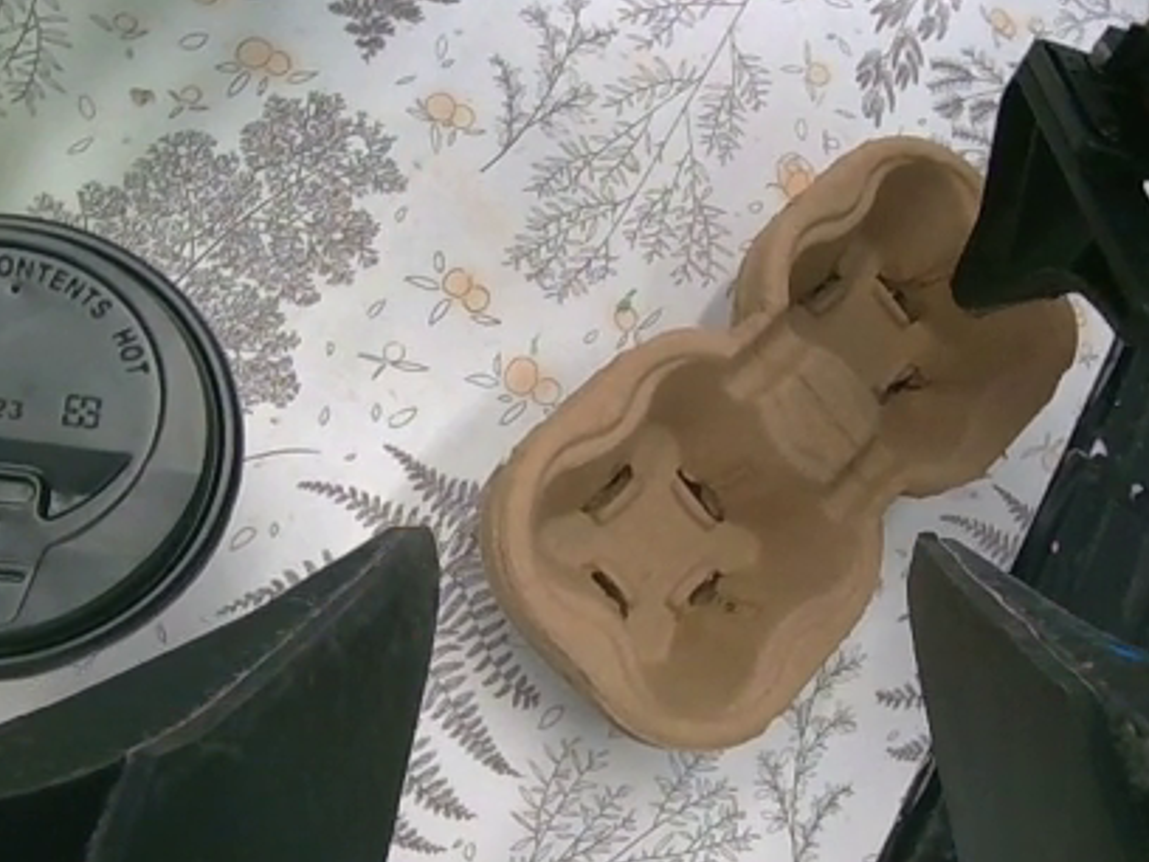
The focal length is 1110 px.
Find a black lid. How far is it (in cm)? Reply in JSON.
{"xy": [23, 415], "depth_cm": 20.5}
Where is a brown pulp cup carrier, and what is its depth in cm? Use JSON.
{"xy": [682, 528], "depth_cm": 35.3}
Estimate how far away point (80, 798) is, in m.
0.064
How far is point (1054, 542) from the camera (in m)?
0.440
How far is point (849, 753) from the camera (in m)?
0.387
